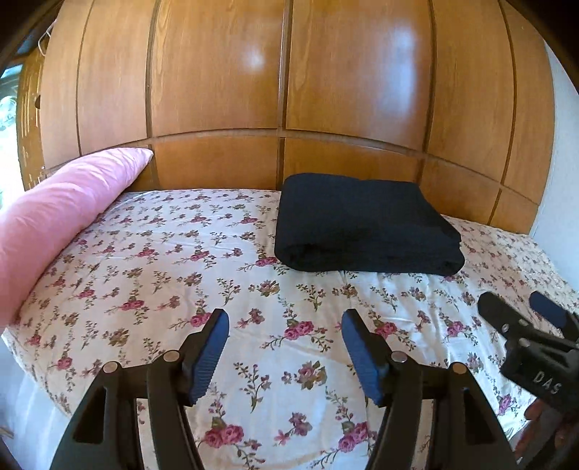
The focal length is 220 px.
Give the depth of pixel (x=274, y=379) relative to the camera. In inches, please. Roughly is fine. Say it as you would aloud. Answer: Six inches.
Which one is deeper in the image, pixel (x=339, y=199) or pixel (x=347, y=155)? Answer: Pixel (x=347, y=155).
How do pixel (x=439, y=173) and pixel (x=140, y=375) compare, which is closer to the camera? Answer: Pixel (x=140, y=375).
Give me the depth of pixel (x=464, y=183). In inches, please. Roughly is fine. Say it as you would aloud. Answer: Nineteen inches.
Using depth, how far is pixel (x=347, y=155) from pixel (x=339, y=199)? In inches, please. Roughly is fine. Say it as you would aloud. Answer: Nine inches.
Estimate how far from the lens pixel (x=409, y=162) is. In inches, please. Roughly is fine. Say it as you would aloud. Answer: Nineteen inches.
